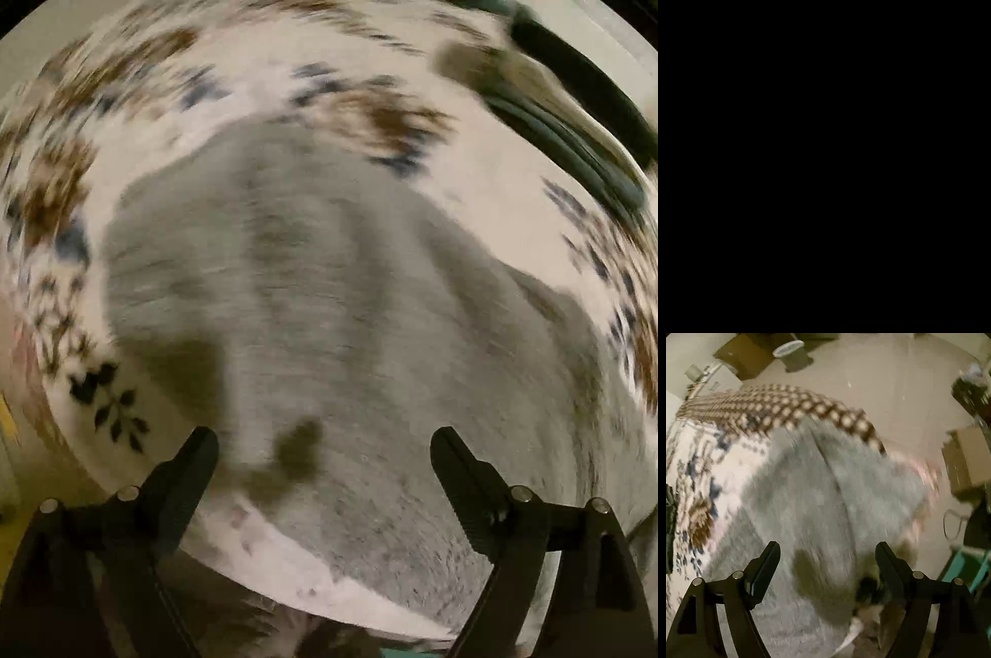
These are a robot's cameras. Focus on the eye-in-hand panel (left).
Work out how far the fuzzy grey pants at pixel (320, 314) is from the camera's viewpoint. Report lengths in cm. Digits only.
20.0
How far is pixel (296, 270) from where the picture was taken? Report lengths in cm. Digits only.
20.7
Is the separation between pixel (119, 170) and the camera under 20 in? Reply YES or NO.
YES
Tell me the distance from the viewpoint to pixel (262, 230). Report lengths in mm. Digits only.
211
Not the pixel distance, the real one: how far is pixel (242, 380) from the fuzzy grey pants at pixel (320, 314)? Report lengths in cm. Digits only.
6.7
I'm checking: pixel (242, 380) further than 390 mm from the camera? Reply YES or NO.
NO
